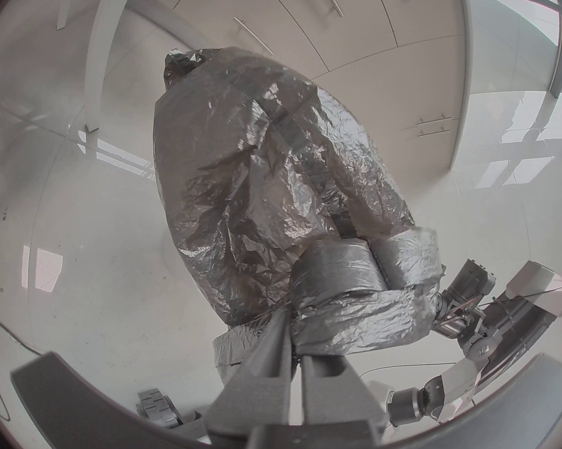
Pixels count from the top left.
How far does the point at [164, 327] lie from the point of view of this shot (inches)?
13.6 inches.
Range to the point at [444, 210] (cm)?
74.5 centimeters.
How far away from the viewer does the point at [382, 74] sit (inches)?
15.4 inches.
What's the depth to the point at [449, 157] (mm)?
668 millimeters.
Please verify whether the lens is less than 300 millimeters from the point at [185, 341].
No.
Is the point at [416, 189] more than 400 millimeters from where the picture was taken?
Yes.
